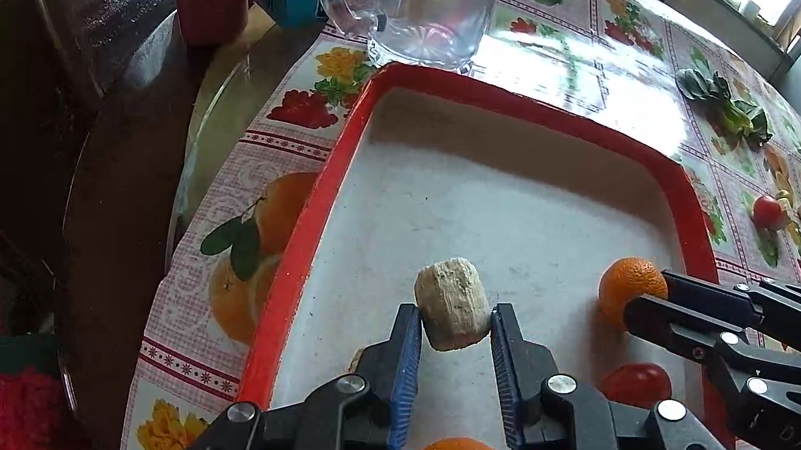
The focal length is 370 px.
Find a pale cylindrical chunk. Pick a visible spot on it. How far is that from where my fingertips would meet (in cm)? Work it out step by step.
Where the fingertips would meet: pixel (453, 315), depth: about 13.1 cm
Pale cylindrical chunk: pixel (450, 295), depth: about 11.7 cm
Forward = object depth - fingertip depth = 11.7 - 13.1 = -1.4 cm
Right of the fingertips: about -0.1 cm
Down from the fingertips: about -1.0 cm
Total distance = sqrt(forward^2 + right^2 + down^2) = sqrt((-1.4)^2 + (-0.1)^2 + (-1.0)^2) = 1.7 cm
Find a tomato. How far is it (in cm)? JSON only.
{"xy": [642, 384], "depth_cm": 12.6}
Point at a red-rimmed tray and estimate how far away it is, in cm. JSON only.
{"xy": [444, 164], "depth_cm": 19.2}
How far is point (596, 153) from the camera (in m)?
0.215
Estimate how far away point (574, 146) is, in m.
0.213
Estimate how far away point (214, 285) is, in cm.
13.0
